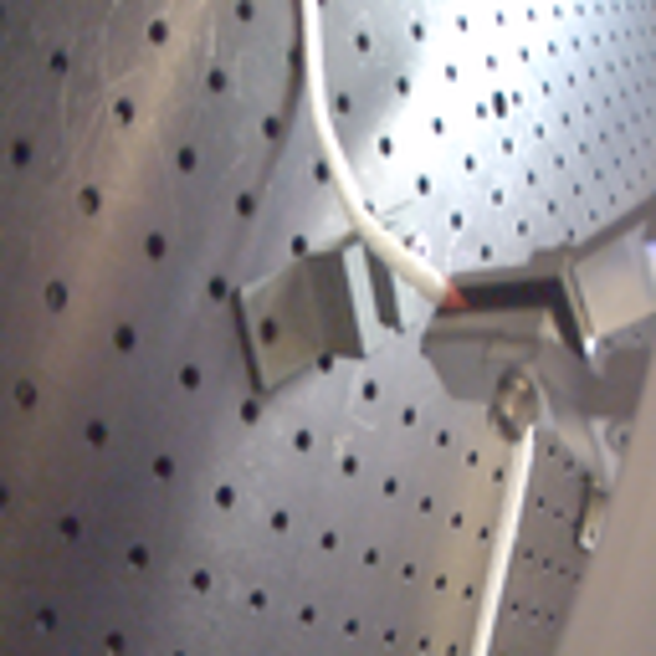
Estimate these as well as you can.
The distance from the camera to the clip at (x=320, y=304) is 204 mm.
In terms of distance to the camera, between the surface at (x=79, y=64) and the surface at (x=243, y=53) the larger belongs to the surface at (x=243, y=53).
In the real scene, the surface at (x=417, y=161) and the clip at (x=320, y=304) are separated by 76 mm, point to point.
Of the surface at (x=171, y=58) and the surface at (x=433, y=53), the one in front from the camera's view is the surface at (x=171, y=58).
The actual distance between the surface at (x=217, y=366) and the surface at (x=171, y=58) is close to 83 mm.
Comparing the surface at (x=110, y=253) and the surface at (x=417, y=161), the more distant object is the surface at (x=417, y=161).
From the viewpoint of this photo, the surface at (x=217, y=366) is 187 mm away.
